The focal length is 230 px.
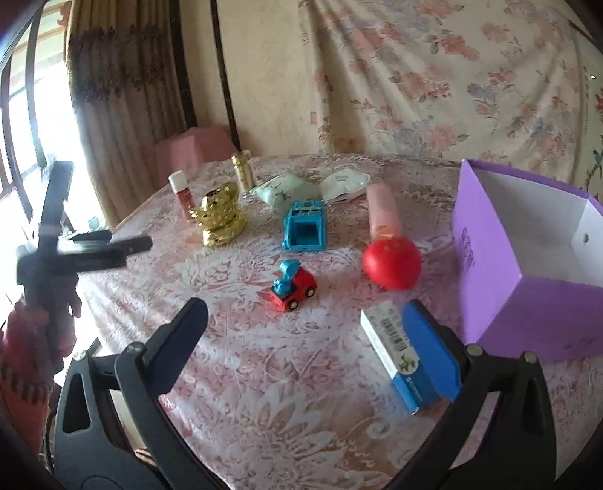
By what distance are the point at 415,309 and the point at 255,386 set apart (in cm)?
18.5

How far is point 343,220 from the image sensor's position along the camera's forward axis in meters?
0.413

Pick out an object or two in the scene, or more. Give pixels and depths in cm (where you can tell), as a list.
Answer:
- red ball [392,259]: 24.6 cm
- pink tube [383,209]: 35.7 cm
- pale green pouch [285,192]: 44.8 cm
- white mask [345,183]: 47.9 cm
- open purple box [528,256]
- blue toy cage [304,226]: 35.6 cm

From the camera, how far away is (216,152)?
1032 millimetres

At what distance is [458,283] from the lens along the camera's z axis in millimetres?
254

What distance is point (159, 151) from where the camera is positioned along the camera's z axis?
1.038m

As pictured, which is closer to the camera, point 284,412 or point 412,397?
point 412,397

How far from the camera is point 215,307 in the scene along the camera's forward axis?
294 mm

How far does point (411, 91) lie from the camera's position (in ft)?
2.146

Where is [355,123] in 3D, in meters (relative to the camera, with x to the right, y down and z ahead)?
(0.196, -0.437, 0.819)

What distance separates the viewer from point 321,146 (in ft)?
2.775

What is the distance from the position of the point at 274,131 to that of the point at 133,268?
910mm

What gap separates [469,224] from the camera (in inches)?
9.28

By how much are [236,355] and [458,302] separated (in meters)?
0.272

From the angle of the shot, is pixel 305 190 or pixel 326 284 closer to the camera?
pixel 326 284

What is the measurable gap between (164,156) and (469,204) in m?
1.310

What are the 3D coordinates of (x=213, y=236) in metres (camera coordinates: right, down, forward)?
(-0.166, 0.002, 0.398)

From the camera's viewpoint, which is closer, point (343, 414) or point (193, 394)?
point (343, 414)
